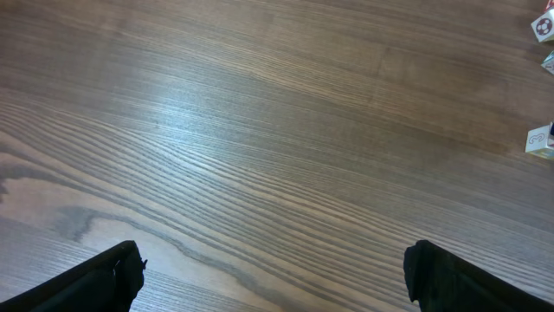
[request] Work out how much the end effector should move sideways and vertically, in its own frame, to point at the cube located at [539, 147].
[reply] Right 32.0 cm / down 6.7 cm
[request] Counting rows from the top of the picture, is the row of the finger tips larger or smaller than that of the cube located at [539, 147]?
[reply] Larger
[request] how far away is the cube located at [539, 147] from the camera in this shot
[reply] 34.0 cm
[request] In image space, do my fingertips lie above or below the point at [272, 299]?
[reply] Above
